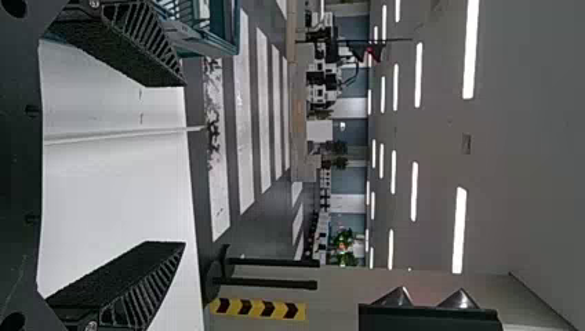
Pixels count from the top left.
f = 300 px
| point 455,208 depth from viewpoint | 13 feet. |
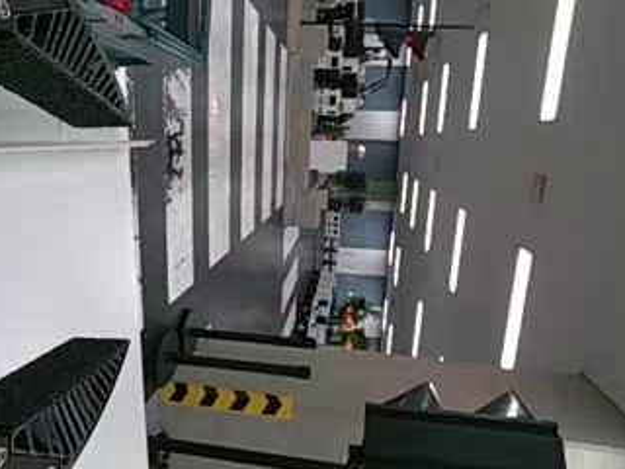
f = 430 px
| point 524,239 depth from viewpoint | 13 feet. |
